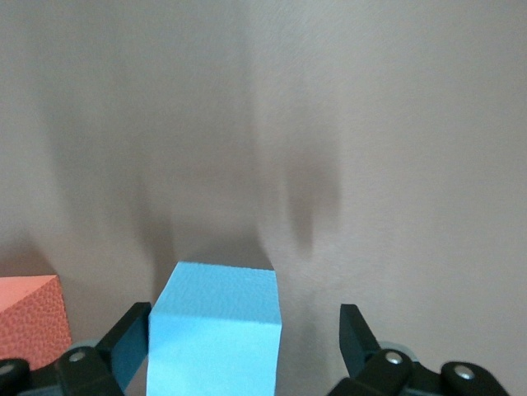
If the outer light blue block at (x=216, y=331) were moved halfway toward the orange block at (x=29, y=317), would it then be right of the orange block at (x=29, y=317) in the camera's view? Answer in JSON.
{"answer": "yes"}

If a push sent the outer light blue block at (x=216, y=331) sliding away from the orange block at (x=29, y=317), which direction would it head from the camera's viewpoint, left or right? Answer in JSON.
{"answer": "right"}

